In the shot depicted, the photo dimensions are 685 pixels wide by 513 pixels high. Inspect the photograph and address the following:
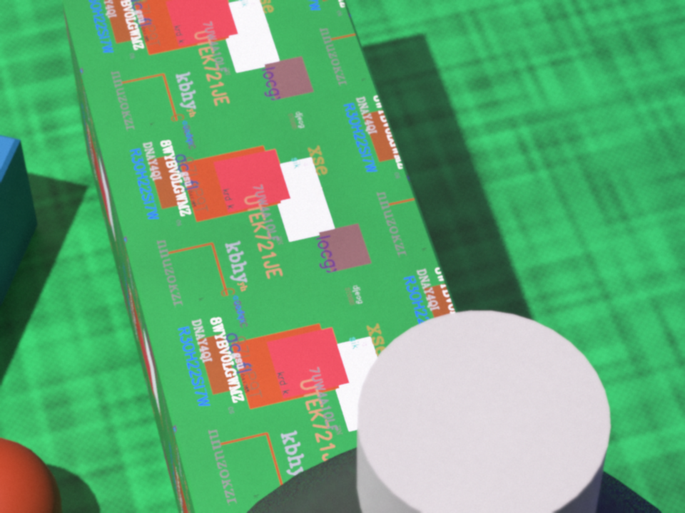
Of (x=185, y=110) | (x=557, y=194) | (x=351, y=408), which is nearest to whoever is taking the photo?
(x=351, y=408)

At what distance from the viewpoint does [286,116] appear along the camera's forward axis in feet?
1.946

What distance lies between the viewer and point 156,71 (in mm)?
602

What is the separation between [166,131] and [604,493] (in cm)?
31.8

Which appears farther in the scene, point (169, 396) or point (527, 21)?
point (527, 21)

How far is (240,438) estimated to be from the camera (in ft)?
1.756

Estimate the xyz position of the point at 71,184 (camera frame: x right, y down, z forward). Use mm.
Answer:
(-83, -22, 671)

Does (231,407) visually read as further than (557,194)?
No

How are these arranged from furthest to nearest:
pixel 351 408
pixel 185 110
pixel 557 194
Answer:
pixel 557 194 → pixel 185 110 → pixel 351 408

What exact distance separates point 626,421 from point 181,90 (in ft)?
0.512

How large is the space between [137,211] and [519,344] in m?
0.318

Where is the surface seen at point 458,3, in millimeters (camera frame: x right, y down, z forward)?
(38, -82, 712)

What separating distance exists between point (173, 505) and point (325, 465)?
0.290 metres

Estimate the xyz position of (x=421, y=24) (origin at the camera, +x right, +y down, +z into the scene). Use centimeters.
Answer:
(2.5, -7.5, 70.7)

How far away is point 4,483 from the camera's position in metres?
0.567

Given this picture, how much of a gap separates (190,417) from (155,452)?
0.264 feet

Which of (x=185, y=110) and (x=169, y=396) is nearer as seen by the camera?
(x=169, y=396)

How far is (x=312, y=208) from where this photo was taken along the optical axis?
1.887 ft

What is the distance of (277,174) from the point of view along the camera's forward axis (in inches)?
22.90

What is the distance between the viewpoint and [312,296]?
0.559 m

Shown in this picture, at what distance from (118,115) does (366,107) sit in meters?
0.067

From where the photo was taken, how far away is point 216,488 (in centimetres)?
52.7

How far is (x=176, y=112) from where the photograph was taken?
1.949 feet
